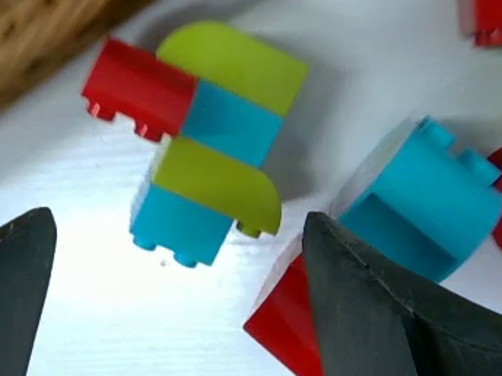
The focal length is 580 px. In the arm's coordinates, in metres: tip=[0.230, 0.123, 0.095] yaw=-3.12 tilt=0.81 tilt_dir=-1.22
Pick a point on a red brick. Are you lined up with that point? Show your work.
Red brick: at (285, 321)
Spot straight below the gripper: (233, 189)
Offset right in the image ≈ 0.022 m
Offset up in the image ≈ -0.037 m
Image right, in the arm's axes = (cos(yaw), sin(yaw)) = (cos(-3.12), sin(-3.12)) = (-1.000, -0.022)
Image up, in the arm's axes = (-sin(yaw), cos(yaw)) = (0.022, -1.000)
Move = offset right × image right + offset up × image up = 0.022 × (-1.000, -0.022) + (-0.037) × (0.022, -1.000) = (-0.023, 0.037) m
Goal = tip + move = (0.230, 0.123) + (-0.023, 0.037) = (0.207, 0.160) m
Length of the move = √((-0.023)² + 0.037²) = 0.044 m
Lined up (within 0.02 m)? 0.044 ≥ 0.02, so no
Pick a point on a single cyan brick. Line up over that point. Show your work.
Single cyan brick: at (419, 204)
Spot straight below the gripper: (233, 189)
Offset right in the image ≈ 0.060 m
Offset up in the image ≈ 0.003 m
Image right, in the arm's axes = (cos(yaw), sin(yaw)) = (cos(-3.12), sin(-3.12)) = (-1.000, -0.022)
Image up, in the arm's axes = (-sin(yaw), cos(yaw)) = (0.022, -1.000)
Move = offset right × image right + offset up × image up = 0.060 × (-1.000, -0.022) + 0.003 × (0.022, -1.000) = (-0.060, -0.004) m
Goal = tip + move = (0.230, 0.123) + (-0.060, -0.004) = (0.170, 0.119) m
Length of the move = √((-0.060)² + (-0.004)²) = 0.060 m
Lined up already (within 0.02 m)? 0.060 ≥ 0.02, so no
